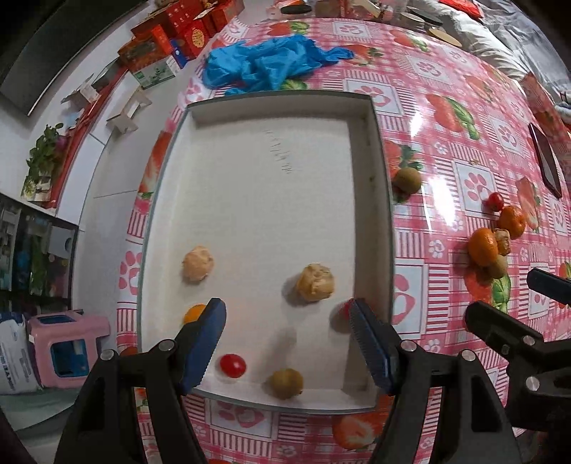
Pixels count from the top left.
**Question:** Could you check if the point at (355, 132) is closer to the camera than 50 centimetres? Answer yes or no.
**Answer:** yes

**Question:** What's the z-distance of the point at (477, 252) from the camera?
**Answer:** The camera is 15.0 centimetres from the point at (477, 252).

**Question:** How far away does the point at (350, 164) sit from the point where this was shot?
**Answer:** Close to 20.2 centimetres.

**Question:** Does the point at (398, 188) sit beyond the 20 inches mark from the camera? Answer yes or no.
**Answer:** no

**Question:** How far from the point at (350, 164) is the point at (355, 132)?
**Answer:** Around 4.5 centimetres.

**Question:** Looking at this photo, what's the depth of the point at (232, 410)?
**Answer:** The depth is 16.7 centimetres.

